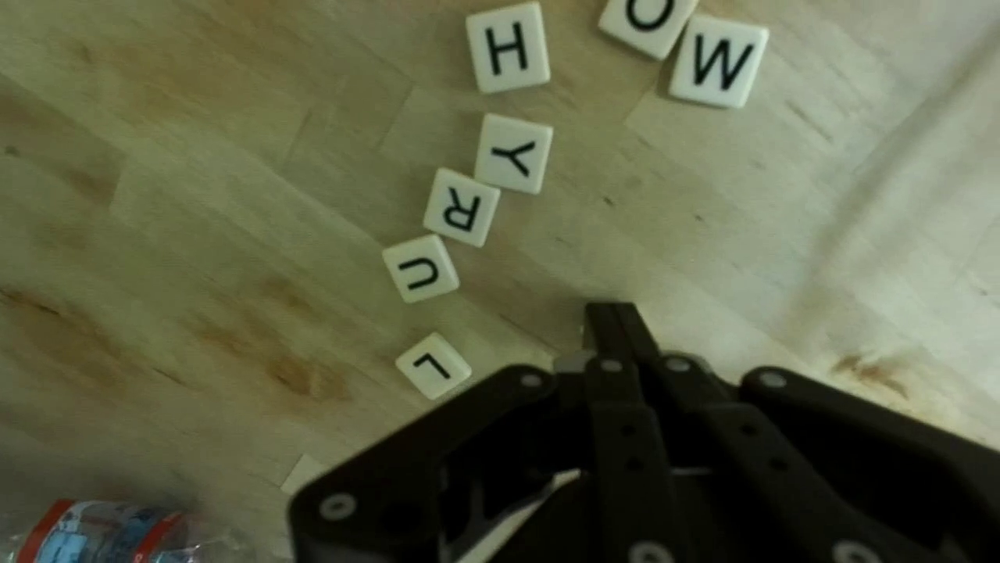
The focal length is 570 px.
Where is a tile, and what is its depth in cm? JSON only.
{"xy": [505, 30], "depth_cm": 14.2}
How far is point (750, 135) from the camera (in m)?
0.149
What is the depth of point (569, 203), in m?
0.163
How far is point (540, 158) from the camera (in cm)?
15.4
